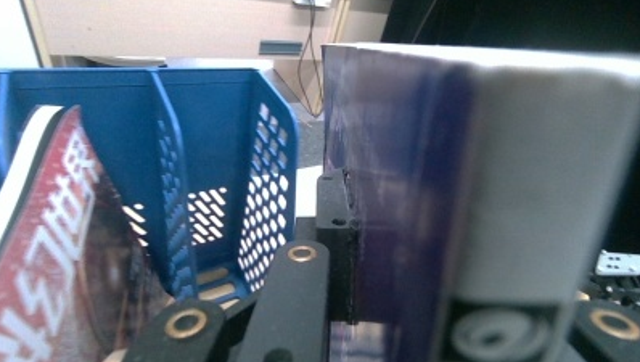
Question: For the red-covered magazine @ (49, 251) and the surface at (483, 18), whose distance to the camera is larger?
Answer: the surface at (483, 18)

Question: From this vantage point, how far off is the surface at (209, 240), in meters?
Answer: 0.420 meters

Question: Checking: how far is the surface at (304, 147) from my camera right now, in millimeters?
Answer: 1748 millimeters

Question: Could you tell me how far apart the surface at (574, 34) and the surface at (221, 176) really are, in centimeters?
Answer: 139.1 centimeters

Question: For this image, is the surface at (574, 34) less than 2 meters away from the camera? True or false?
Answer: true

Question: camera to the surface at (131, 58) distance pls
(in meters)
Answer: 1.488 meters

